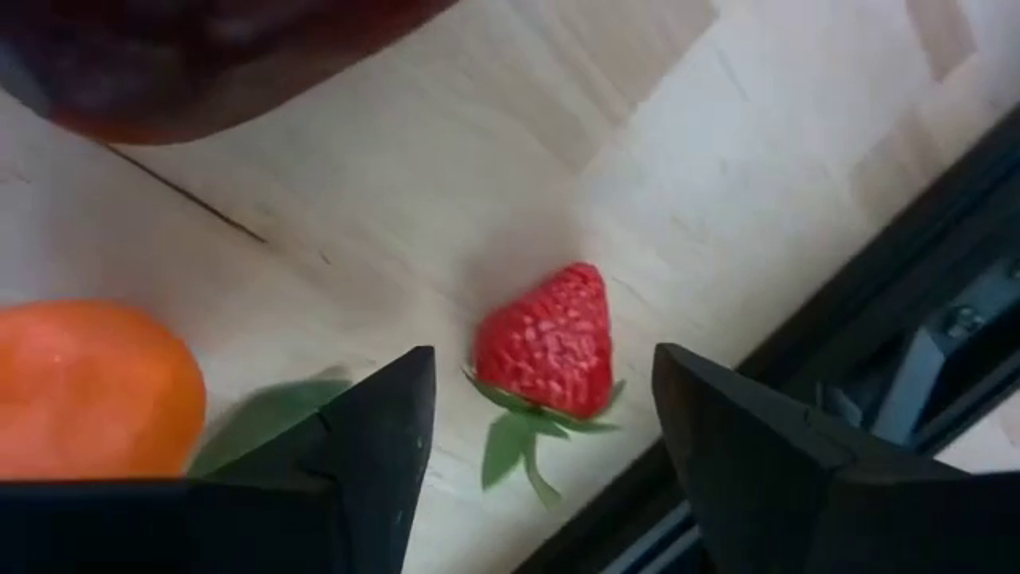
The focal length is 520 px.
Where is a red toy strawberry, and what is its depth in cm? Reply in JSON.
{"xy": [544, 342], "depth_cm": 10.6}
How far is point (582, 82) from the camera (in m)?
0.104
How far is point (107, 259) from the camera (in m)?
0.099
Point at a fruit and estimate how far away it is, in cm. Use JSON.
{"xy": [101, 375], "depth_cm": 8.1}
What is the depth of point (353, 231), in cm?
10.8
